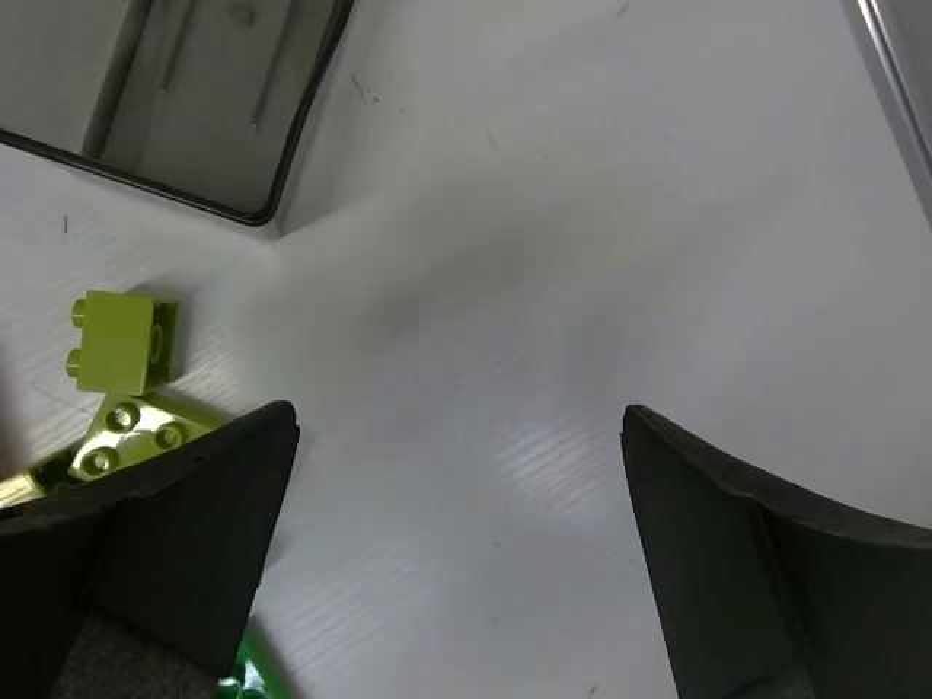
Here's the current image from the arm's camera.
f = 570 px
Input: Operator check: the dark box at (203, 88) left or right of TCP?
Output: left
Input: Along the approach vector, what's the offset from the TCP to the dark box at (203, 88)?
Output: about 12.2 cm
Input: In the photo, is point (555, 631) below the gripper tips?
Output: yes
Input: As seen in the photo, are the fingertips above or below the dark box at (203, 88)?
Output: below
